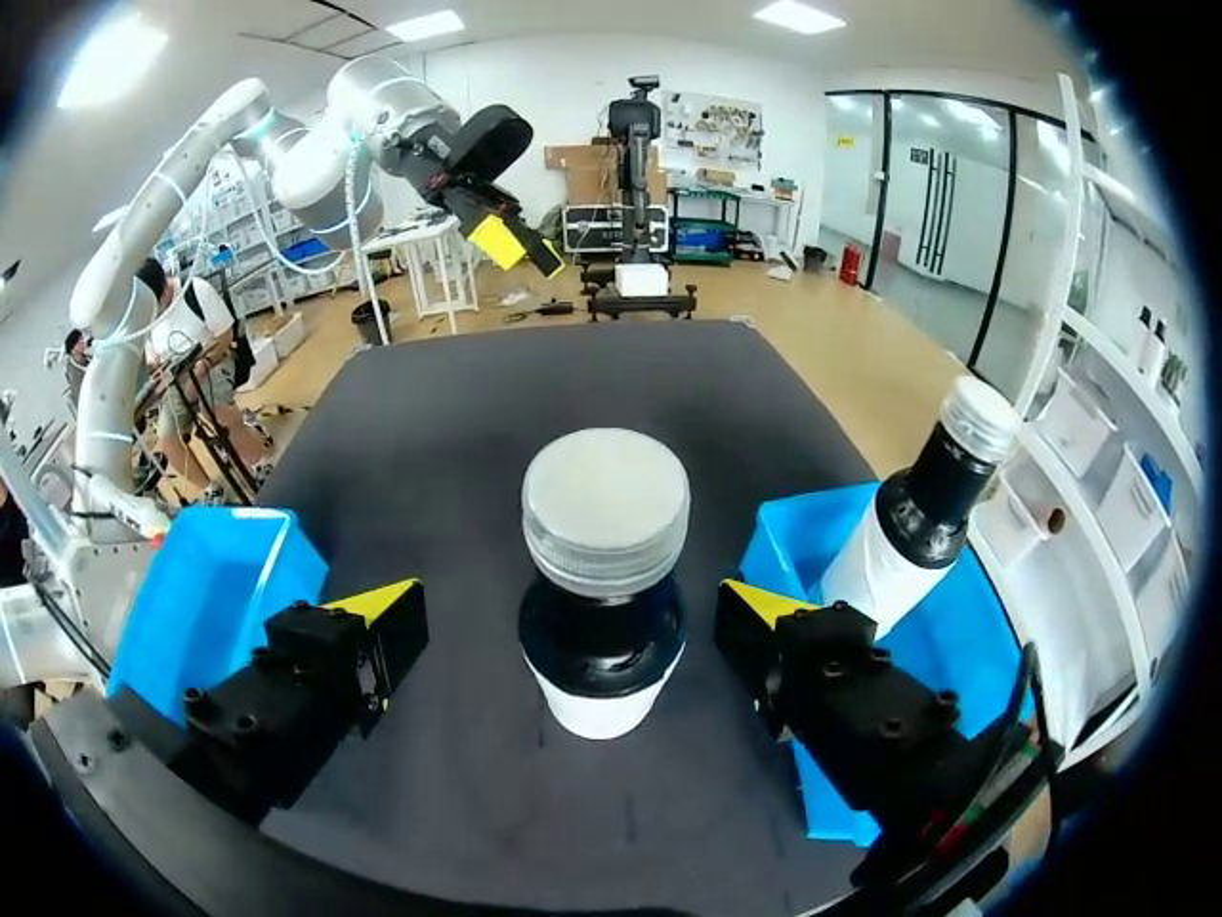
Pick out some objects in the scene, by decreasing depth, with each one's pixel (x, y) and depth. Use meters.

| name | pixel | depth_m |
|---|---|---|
| black trash can | [814, 256] | 3.411 |
| cardboard box | [709, 176] | 3.343 |
| red fire extinguisher | [850, 264] | 3.212 |
| blue plastic bin | [304, 249] | 3.150 |
| white pegboard | [699, 130] | 3.090 |
| cardboard box | [590, 170] | 3.084 |
| white storage bin | [293, 331] | 2.419 |
| black trash can | [363, 318] | 2.145 |
| white storage bin | [266, 360] | 2.123 |
| black and white bottle | [602, 631] | 0.102 |

